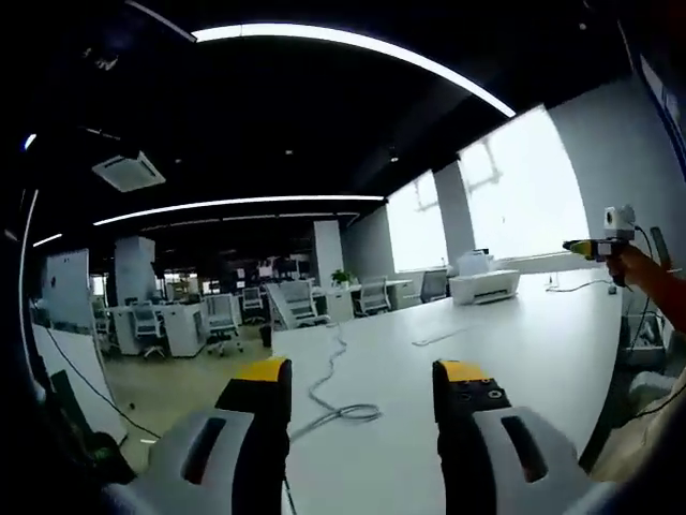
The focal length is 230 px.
Find the distance between the white printer located at (485, 285) and the camera. (in feet) Digits only.
3.8

What is the distance between the camera and the white table located at (536, 343)? (in feet) Digits only.
1.4

Compared with the point at (326, 283), is the point at (541, 248) closer to the camera?
Yes

What depth would a depth sensor at the camera report for the point at (209, 219)? (in feet) Digits only.
14.6

Camera distance of the point at (510, 194)? (in feet) Digits only.
8.0

